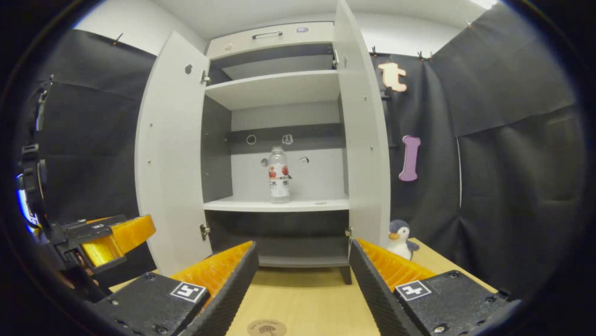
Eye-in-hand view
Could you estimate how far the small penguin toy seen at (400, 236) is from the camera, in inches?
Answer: About 23.4 in.
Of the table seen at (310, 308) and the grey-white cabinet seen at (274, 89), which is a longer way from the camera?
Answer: That's the grey-white cabinet.
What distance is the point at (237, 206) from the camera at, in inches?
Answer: I'd estimate 23.8 in.
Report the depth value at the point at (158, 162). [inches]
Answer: About 15.4 in.
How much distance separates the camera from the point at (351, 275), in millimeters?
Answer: The depth is 586 mm.
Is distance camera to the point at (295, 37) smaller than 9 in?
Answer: no
